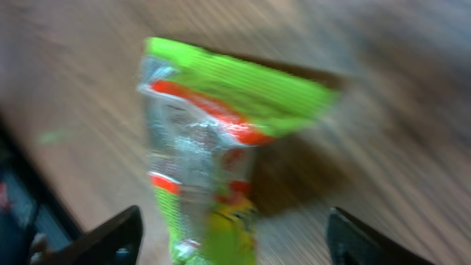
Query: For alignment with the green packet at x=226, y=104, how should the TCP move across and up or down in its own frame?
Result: left 0.4 cm; up 3.0 cm
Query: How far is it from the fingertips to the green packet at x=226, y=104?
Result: 6.2 cm
